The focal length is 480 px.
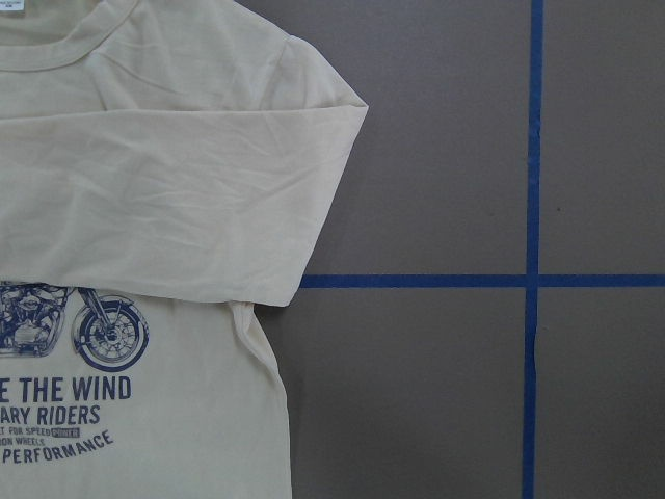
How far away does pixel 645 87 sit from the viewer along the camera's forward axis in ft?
1.267

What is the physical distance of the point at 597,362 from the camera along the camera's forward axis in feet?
1.264

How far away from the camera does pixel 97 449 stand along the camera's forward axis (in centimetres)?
34.5

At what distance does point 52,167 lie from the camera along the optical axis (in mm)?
337

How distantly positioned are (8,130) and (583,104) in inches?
16.91

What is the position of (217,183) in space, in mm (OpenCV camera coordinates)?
(-84, -46, 346)

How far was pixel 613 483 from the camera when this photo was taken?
15.25 inches

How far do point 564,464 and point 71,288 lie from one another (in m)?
0.401

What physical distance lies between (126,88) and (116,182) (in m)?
0.068

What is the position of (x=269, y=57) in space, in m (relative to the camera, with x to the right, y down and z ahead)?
(-0.047, -0.139, 0.352)

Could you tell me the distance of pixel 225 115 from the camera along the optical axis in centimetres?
34.6

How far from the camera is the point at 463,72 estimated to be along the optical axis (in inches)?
14.63

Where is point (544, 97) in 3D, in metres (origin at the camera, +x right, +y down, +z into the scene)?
(0.166, -0.119, 0.378)

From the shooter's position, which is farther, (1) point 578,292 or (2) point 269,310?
(1) point 578,292

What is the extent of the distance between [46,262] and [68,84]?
0.127 metres

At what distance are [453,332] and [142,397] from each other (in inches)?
9.33

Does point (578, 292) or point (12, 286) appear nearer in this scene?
point (12, 286)

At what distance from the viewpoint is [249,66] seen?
35.1cm

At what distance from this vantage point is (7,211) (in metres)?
0.333

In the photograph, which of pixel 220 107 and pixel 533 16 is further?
pixel 533 16
